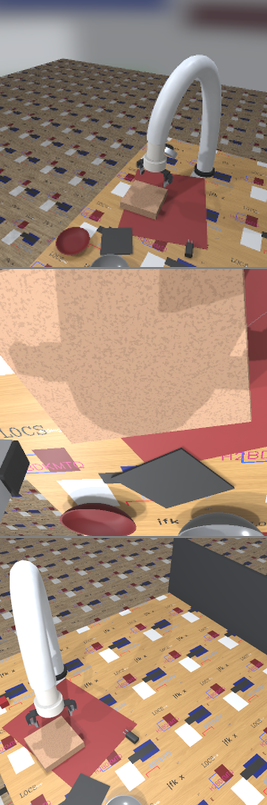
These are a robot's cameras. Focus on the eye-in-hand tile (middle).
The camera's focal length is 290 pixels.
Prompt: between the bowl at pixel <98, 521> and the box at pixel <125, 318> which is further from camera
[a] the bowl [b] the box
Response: [a] the bowl

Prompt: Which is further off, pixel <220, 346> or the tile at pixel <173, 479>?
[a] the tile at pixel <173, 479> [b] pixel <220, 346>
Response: [a] the tile at pixel <173, 479>

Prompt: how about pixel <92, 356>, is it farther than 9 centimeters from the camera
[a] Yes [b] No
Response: [a] Yes

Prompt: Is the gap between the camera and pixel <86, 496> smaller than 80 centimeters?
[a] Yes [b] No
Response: [a] Yes

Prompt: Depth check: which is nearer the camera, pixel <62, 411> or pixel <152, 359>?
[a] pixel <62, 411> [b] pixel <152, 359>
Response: [b] pixel <152, 359>

